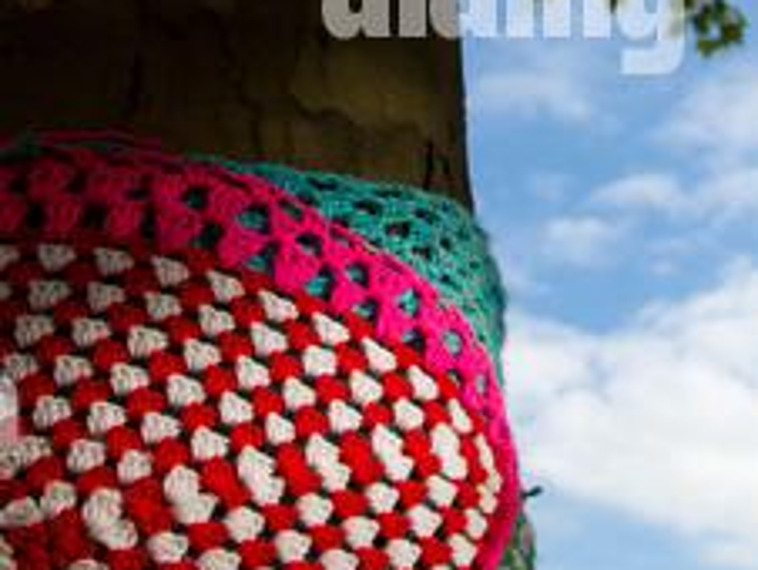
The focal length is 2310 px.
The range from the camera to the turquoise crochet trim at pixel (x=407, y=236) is 151 cm.
